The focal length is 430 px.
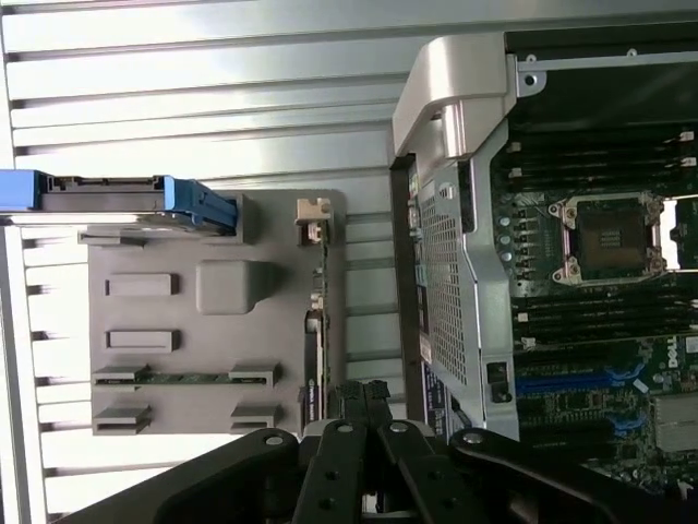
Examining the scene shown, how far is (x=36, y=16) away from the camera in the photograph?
370 mm

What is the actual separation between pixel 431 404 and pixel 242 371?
0.517 ft

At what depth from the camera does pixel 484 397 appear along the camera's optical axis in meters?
0.21

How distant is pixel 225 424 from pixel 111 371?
0.332 feet

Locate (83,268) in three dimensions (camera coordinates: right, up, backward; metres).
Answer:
(-0.230, -0.001, -0.370)

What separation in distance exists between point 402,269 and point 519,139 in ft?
0.47

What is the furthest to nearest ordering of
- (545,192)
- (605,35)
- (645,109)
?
(545,192)
(645,109)
(605,35)

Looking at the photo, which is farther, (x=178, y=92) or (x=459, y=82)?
(x=178, y=92)

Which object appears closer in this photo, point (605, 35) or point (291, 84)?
point (605, 35)

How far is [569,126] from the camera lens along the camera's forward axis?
344 mm

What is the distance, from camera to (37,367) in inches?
14.65

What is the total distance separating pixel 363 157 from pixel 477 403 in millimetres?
232

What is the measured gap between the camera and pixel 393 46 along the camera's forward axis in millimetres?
371

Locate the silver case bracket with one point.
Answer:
[454, 99]

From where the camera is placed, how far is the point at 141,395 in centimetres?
36.3

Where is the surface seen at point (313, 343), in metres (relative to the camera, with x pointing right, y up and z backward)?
(-0.023, -0.051, -0.291)

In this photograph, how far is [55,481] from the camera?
1.227ft

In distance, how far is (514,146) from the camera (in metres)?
0.34
